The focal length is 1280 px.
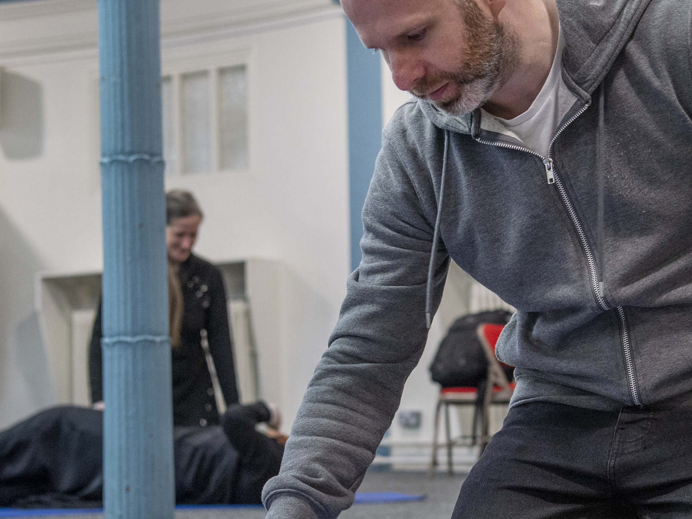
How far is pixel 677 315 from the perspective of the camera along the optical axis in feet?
4.52

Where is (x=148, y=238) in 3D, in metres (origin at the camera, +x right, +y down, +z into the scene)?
(-0.51, -0.05, 3.43)

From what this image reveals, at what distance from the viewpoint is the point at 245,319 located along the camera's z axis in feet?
24.8

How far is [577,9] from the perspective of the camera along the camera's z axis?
4.57ft

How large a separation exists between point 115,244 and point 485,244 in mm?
2097

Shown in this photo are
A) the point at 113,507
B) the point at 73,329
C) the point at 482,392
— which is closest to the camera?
the point at 113,507

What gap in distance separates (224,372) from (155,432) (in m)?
1.07

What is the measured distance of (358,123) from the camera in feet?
24.5

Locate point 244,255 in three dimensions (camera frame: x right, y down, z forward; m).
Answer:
(-0.60, -0.02, 7.76)

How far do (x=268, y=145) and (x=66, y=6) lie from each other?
1.75 m

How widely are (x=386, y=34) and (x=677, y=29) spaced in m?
0.32

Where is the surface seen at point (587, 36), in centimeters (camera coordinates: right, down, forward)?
(26, -24, 138)

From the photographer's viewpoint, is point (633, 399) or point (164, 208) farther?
point (164, 208)

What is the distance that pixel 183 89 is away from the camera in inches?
326

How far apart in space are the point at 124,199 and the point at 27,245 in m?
5.30

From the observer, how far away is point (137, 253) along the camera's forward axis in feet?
11.2

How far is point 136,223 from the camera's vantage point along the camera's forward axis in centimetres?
343

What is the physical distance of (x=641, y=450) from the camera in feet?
4.45

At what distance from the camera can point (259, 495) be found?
4.35 meters

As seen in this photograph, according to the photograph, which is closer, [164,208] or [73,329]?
[164,208]

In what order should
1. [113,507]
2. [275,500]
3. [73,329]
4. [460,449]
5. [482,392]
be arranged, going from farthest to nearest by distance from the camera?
[73,329] → [460,449] → [482,392] → [113,507] → [275,500]

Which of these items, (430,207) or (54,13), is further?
(54,13)

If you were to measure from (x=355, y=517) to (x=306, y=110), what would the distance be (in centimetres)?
414
